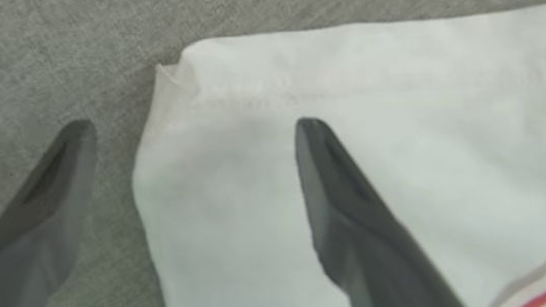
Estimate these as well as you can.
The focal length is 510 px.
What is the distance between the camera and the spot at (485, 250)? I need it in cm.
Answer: Roughly 15.0 cm from the viewpoint.
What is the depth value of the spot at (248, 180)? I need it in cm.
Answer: Around 13.4 cm.
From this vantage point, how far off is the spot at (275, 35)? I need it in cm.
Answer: I'd estimate 13.1 cm.
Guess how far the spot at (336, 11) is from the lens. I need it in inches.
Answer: The depth is 5.3 in.
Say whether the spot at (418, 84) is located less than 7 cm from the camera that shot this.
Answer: no
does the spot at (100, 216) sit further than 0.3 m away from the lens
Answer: no
